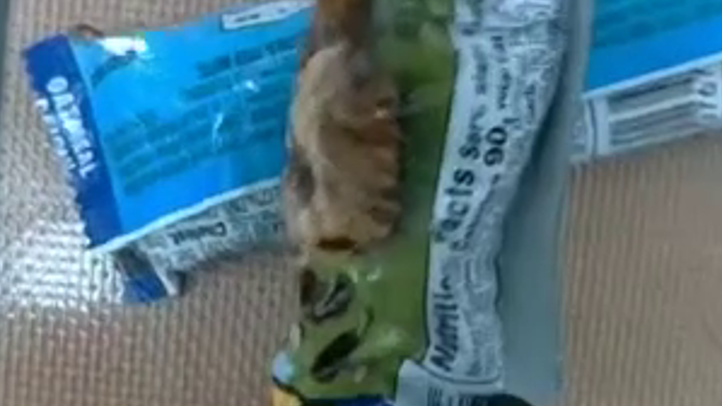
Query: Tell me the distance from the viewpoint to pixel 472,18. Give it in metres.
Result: 0.098 m
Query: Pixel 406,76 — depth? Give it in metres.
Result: 0.099 m
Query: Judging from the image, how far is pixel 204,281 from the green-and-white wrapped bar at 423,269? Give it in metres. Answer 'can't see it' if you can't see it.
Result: 0.042 m
